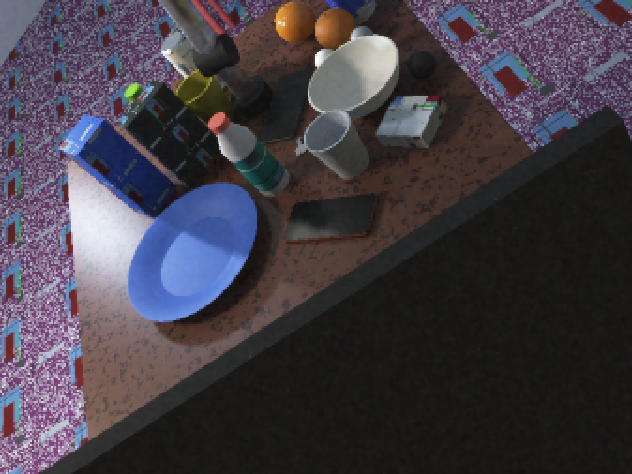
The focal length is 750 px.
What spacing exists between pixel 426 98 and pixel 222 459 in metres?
0.620

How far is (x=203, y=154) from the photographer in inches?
51.06

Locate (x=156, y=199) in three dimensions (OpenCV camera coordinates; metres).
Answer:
(-0.279, -0.066, 1.305)

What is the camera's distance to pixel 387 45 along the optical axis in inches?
45.83

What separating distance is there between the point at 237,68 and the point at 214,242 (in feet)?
1.003

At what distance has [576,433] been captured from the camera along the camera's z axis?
82.1 cm

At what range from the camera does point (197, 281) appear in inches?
45.39

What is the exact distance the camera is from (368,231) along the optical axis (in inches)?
40.31

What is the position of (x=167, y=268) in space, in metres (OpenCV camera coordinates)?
(-0.240, 0.052, 1.208)

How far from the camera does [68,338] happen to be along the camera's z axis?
104.16 inches

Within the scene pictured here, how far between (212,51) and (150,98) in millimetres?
128

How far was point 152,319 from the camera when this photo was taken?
112.9 centimetres

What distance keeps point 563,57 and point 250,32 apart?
42.43 inches

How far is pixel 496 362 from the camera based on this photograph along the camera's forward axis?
0.682 meters

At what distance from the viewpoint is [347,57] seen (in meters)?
1.211

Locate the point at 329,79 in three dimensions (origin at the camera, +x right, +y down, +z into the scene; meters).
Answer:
(0.021, -0.253, 1.213)
